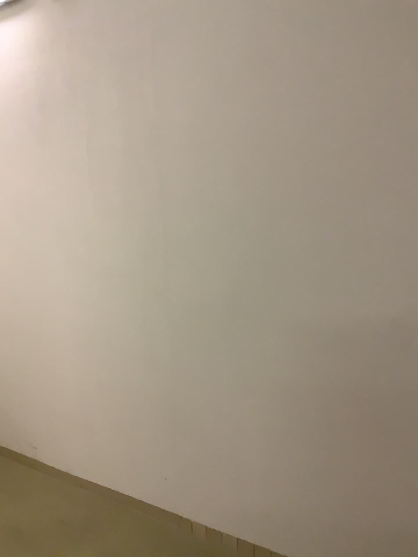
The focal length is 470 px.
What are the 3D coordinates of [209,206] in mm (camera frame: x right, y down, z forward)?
(3, -244, 1729)

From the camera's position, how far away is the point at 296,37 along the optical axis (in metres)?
1.47

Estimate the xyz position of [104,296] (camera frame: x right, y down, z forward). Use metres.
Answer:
(-0.46, 0.11, 2.08)

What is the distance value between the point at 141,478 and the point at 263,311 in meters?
1.07

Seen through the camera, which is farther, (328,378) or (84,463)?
(84,463)

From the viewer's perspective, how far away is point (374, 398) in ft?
5.00

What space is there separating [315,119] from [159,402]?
4.29 feet

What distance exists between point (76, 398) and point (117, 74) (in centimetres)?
151

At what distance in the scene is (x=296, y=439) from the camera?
1.70 m

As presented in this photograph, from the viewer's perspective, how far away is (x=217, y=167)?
5.52 feet

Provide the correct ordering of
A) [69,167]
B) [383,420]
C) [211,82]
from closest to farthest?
[383,420]
[211,82]
[69,167]

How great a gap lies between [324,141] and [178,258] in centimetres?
71

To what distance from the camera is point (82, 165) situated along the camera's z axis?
2014 millimetres

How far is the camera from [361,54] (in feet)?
4.51

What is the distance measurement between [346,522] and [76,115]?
1.91 meters

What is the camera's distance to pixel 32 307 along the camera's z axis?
93.0 inches

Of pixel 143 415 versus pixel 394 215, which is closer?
pixel 394 215

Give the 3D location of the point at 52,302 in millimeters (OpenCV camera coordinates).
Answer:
(-762, 147, 2277)

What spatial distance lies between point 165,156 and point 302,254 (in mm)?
656

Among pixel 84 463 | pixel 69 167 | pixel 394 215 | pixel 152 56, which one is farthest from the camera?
pixel 84 463

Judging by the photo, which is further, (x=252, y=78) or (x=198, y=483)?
(x=198, y=483)

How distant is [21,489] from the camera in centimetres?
239

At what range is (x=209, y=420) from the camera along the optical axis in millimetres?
1897
